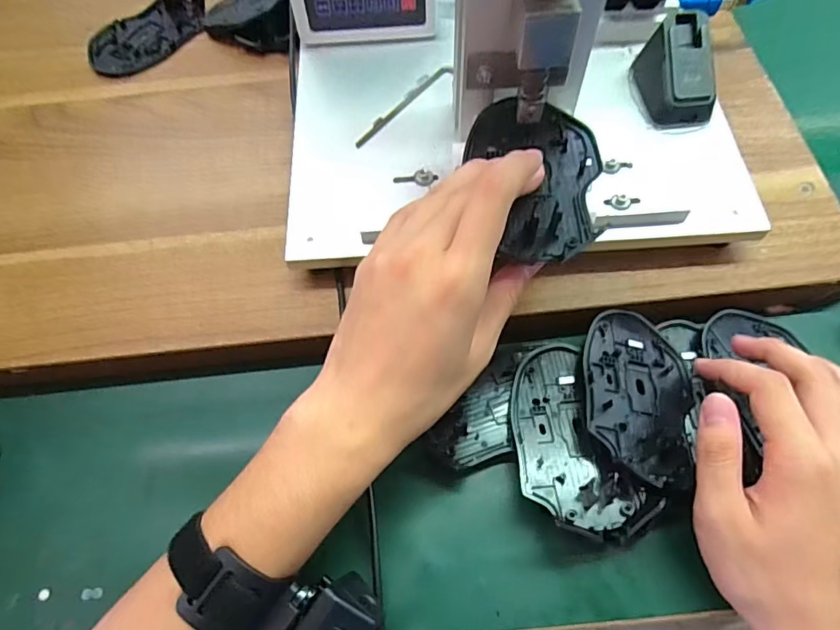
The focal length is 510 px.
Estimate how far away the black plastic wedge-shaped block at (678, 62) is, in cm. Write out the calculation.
Edge pixels: (673, 9), (673, 128)
True span ≈ 8.1 cm
Span in pixels = 128 - 9 = 119 px
Depth = focal length * true span / span in pixels = 510 * 8.1 / 119 = 34.7 cm
